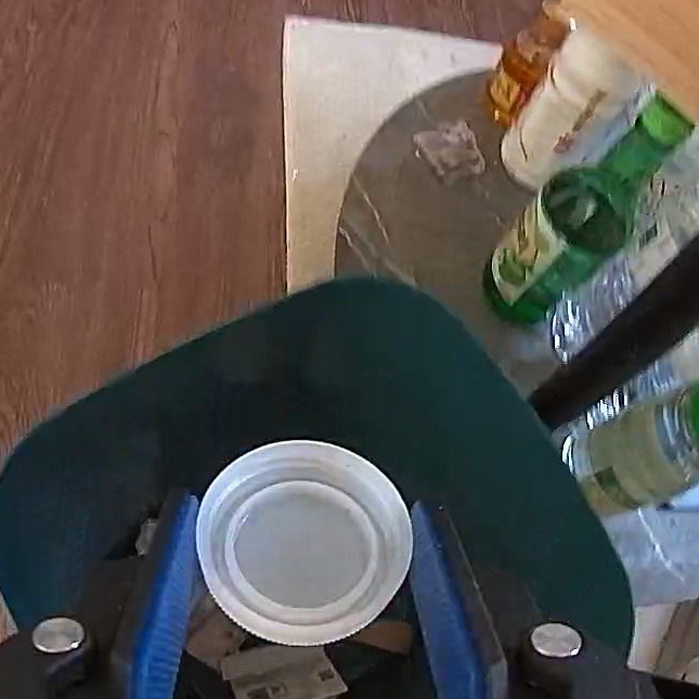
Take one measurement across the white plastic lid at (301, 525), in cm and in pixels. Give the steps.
True span: about 4.0 cm
Edge pixels: (280, 441), (330, 643)
Span in the image = sqrt((330 - 280)^2 + (643 - 441)^2) = 208 px
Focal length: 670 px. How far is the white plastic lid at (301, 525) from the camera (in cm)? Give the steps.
Depth = focal length * true span / span in the image = 670 * 4.0 / 208 = 12.9 cm
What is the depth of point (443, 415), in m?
0.33
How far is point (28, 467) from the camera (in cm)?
24.7
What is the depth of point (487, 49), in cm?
77.4
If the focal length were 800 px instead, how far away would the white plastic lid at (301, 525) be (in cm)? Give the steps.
Depth = focal length * true span / span in the image = 800 * 4.0 / 208 = 15.4 cm
